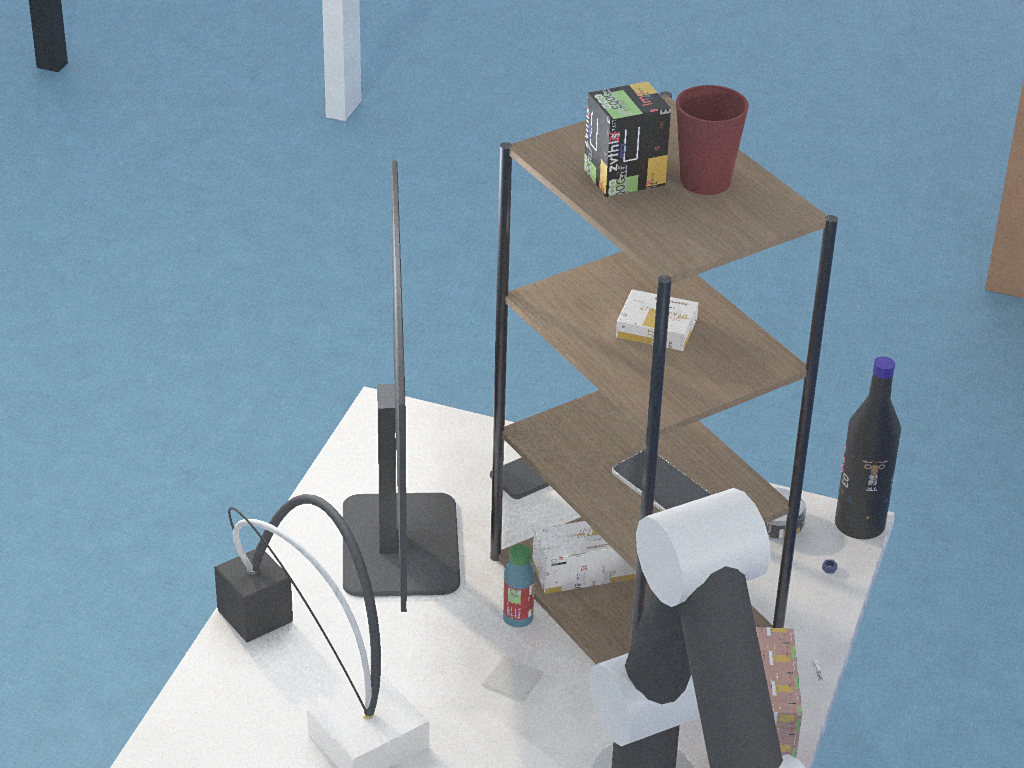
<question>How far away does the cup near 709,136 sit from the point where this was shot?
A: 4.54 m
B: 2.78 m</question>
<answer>B</answer>
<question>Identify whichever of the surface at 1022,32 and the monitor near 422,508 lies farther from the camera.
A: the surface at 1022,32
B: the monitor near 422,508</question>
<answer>A</answer>
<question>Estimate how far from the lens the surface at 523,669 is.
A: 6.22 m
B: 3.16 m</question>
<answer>B</answer>
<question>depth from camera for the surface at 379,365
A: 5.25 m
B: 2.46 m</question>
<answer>A</answer>
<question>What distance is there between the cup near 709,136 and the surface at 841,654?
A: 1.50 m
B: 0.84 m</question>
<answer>B</answer>
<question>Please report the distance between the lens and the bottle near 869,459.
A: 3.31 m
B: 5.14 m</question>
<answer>A</answer>
